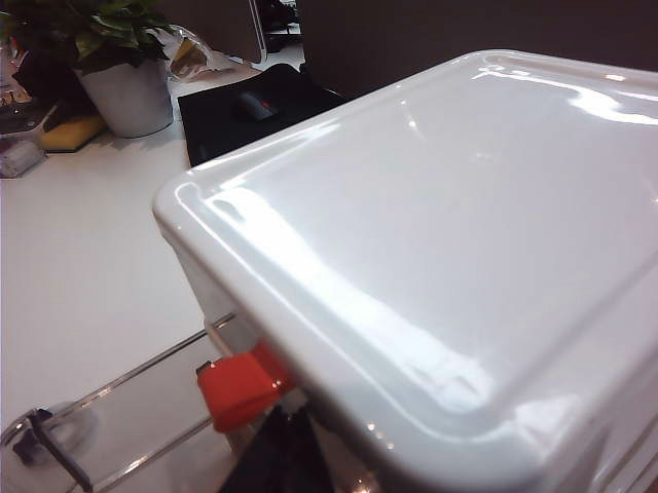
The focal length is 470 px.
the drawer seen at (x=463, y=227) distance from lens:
0.12 m.
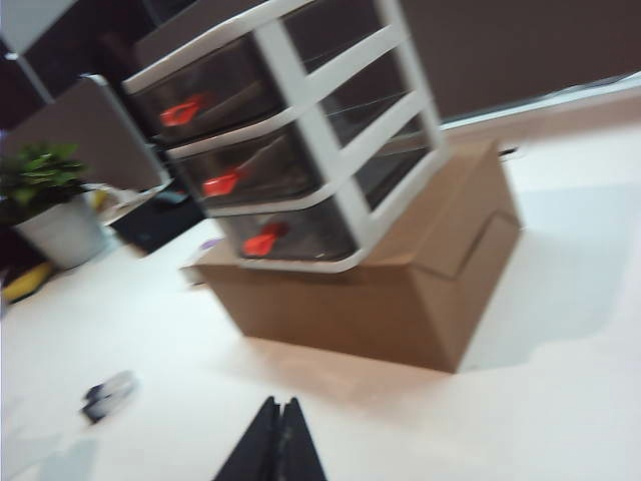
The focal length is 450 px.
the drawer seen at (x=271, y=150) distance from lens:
0.26 m.
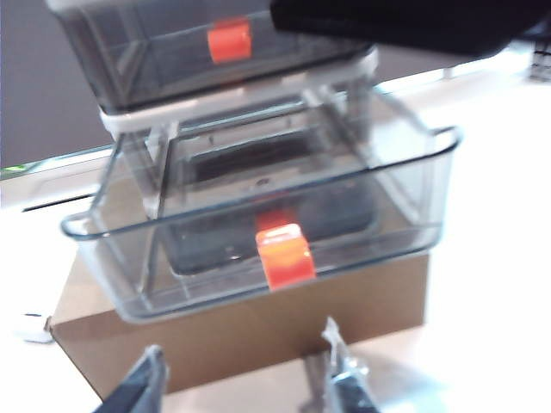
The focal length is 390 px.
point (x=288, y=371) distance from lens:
0.29 m.
